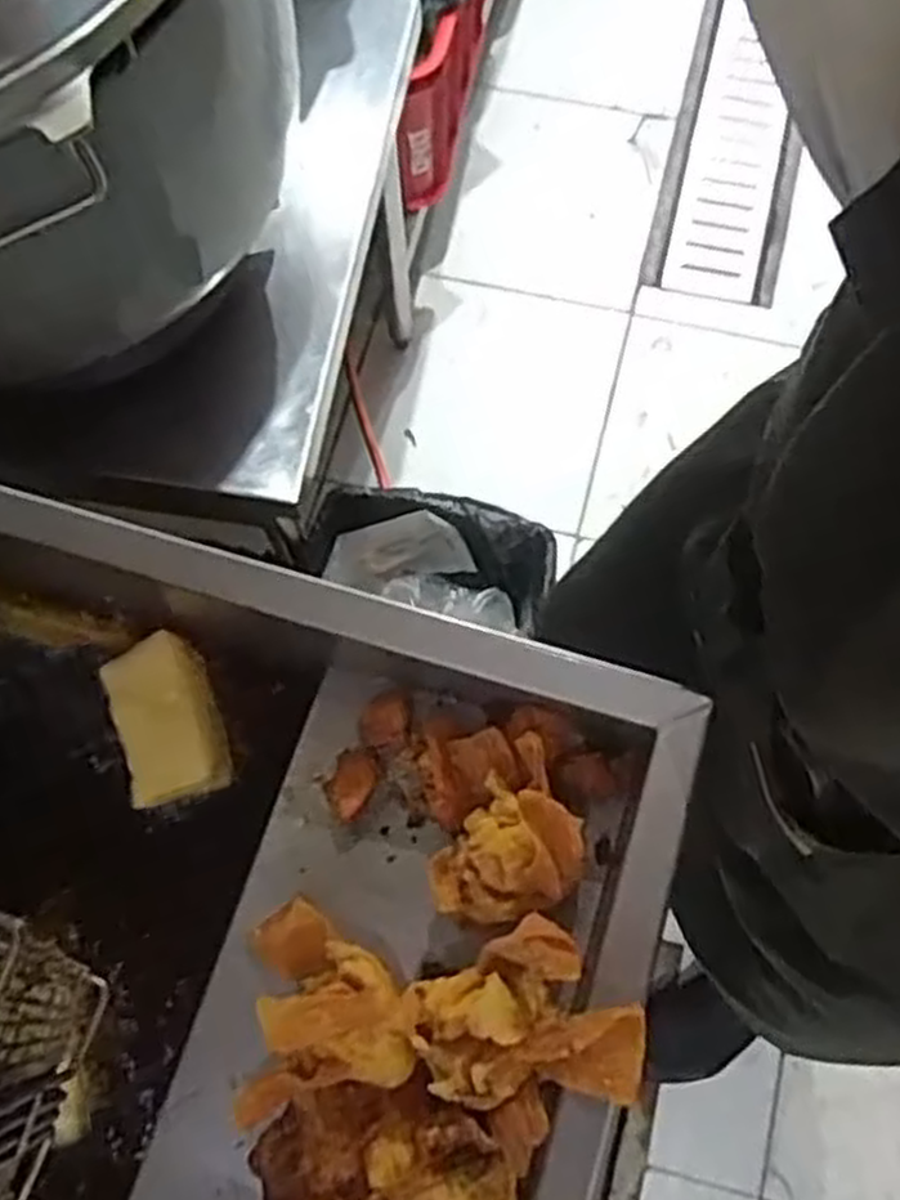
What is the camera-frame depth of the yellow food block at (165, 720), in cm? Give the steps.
Edge pixels: (147, 635), (190, 802)
Actual size parallel to the image plane: about 11.1 cm
Size in the image = sqrt((190 - 147)^2 + (802 - 635)^2) = 172 px
Focal length: about 1010 px
Distance from the camera = focal length * actual size / size in the image = 1010 * 11.1 / 172 = 65.2 cm
